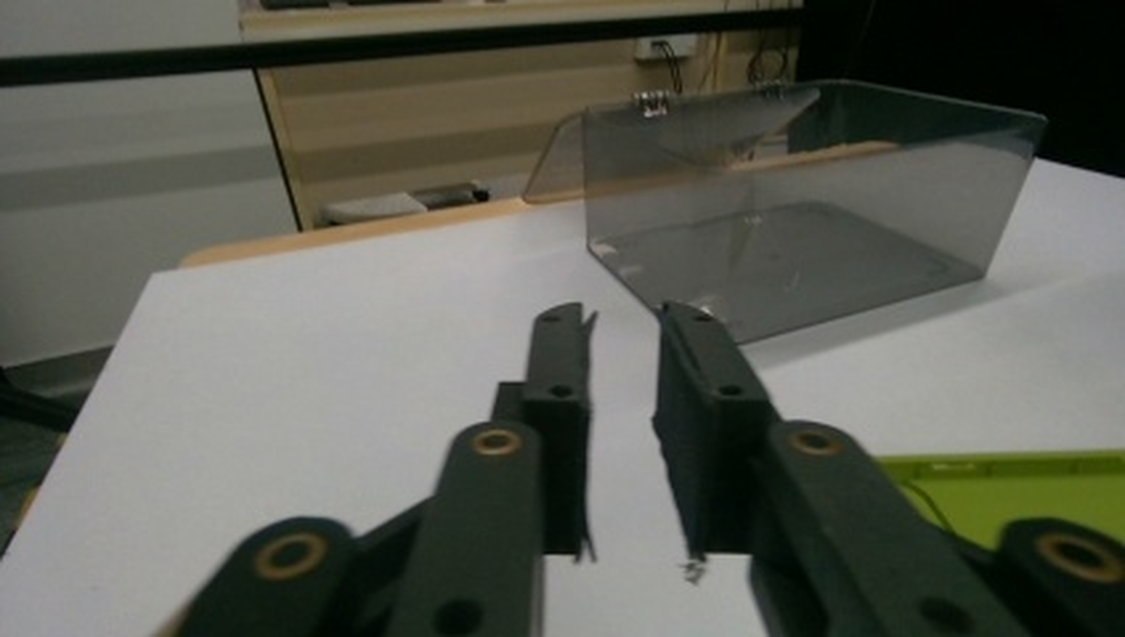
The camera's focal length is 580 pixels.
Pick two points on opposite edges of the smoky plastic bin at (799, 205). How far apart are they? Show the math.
Actual size ≈ 26.0 cm
Edges: (586, 229), (1020, 190)
Size in pixels = √((1020 − 586)² + (229 − 190)²) = 436 px
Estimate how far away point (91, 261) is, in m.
1.275
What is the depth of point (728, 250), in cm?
27.6
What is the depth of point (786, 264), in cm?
29.4
